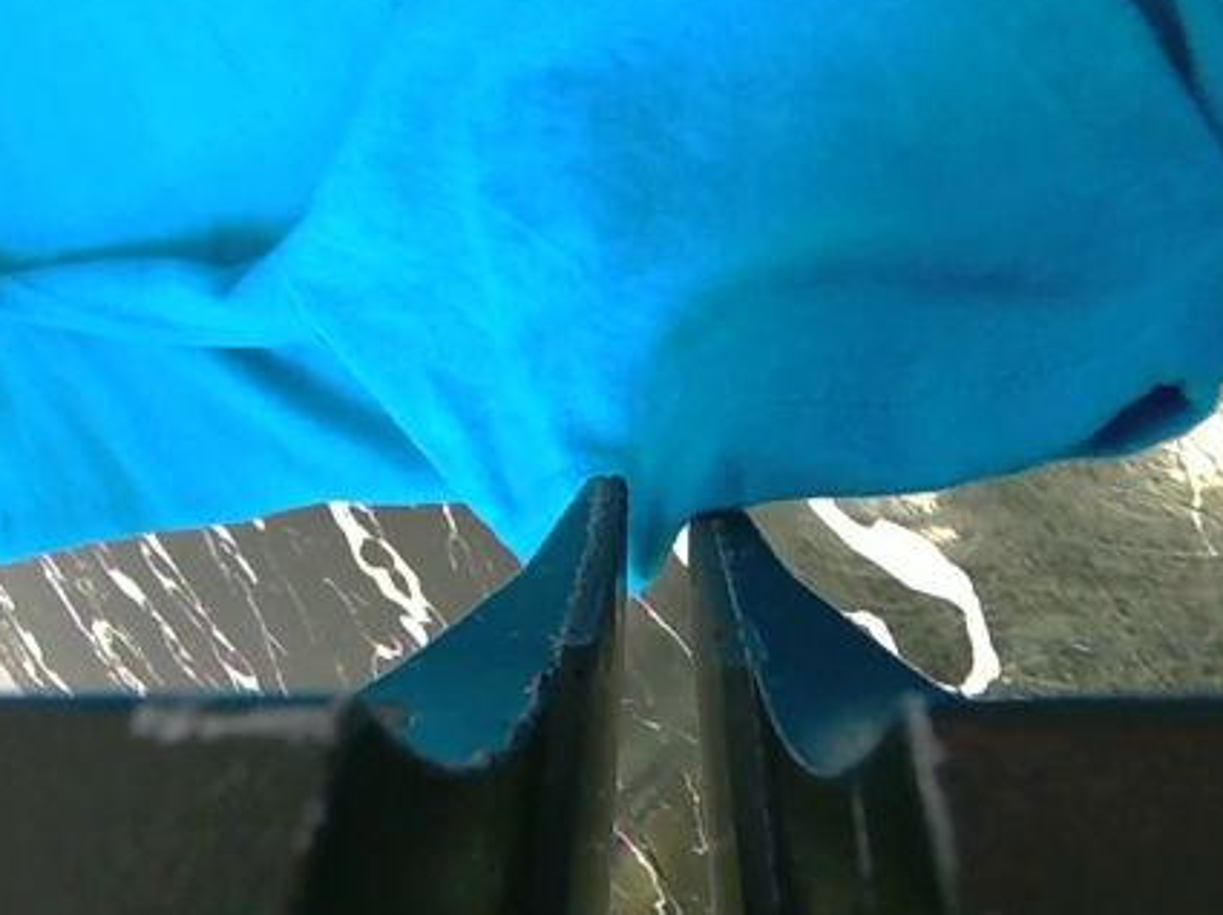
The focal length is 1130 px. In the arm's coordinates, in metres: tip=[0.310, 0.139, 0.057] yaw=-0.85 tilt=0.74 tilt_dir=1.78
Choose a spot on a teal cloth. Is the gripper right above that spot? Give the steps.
Teal cloth: at (683, 90)
Going straight down, the gripper lands at: (663, 499)
Error right in the image: about -0.022 m
Error up in the image: about 0.043 m
Image right, in the arm's axes = (cos(yaw), sin(yaw)) = (cos(-0.85), sin(-0.85)) = (0.660, -0.751)
Image up, in the arm's axes = (-sin(yaw), cos(yaw)) = (0.751, 0.660)
Move = error right * image right + error up * image up = -0.022 * (0.660, -0.751) + 0.043 * (0.751, 0.660) = (0.018, 0.045) m
Goal = tip + move = (0.310, 0.139) + (0.018, 0.045) = (0.328, 0.184) m
Distance to move = sqrt(0.018^2 + 0.045^2) = 0.048 m
Lined up (within 0.02 m)? 0.048 >= 0.02, so no
